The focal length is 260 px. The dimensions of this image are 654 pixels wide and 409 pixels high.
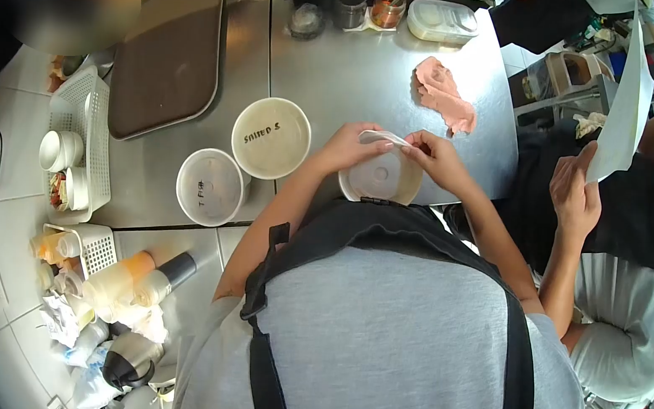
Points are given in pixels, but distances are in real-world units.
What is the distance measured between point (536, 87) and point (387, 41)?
1038 mm

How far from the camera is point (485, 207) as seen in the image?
0.318 meters

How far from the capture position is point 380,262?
20.8 cm

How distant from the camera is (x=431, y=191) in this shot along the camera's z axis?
0.493m

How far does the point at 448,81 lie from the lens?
436mm

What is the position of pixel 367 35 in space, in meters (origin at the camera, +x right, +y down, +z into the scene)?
(0.091, -0.391, 0.501)

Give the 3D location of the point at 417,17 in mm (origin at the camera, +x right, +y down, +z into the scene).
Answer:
(186, -390, 412)

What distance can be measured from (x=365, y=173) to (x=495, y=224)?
0.721 ft

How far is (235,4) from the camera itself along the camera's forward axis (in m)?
0.457

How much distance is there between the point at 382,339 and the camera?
16.0cm

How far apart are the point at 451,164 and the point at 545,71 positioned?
1.187 metres

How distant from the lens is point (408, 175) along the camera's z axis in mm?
408

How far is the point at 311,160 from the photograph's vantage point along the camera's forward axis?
0.387 meters

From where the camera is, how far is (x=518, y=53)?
48.62 inches

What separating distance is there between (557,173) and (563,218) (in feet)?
0.201

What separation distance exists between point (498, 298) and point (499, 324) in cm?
2.4

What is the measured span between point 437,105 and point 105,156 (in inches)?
32.05

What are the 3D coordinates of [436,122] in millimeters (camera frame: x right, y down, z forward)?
(226, -168, 481)
